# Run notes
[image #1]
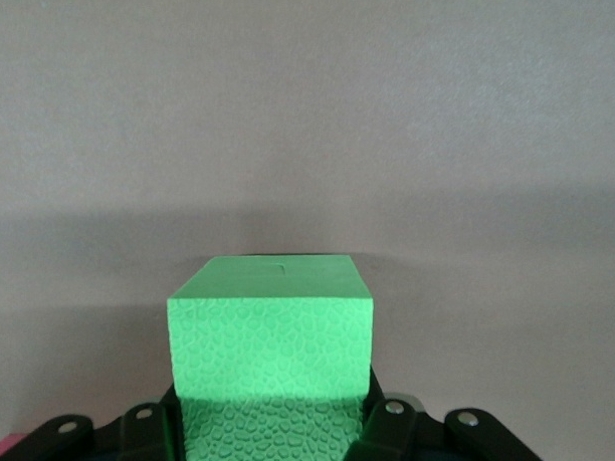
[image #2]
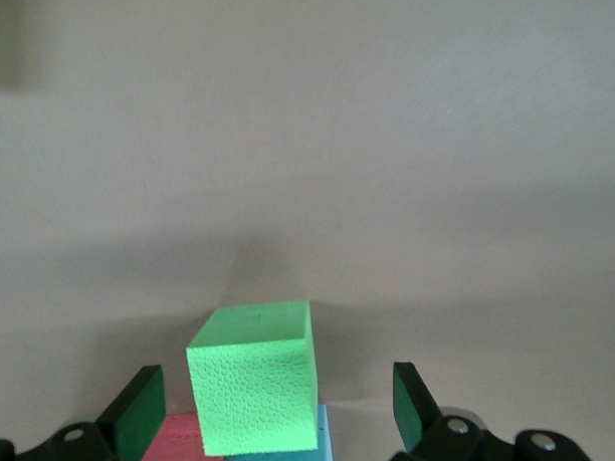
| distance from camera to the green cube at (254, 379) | 0.181 m |
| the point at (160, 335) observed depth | 0.253 m |
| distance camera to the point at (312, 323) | 0.251 m |
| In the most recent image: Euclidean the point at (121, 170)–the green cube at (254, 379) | 0.151 m |
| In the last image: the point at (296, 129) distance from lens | 0.232 m |
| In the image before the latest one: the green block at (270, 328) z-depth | 0.113 m |
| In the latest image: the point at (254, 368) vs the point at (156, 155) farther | The point at (156, 155) |
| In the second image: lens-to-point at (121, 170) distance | 0.239 m |
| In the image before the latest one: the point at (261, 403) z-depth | 0.116 m |
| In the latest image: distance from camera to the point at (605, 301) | 0.246 m |
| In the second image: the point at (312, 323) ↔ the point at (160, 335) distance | 0.100 m |
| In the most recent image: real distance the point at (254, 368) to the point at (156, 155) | 0.141 m |
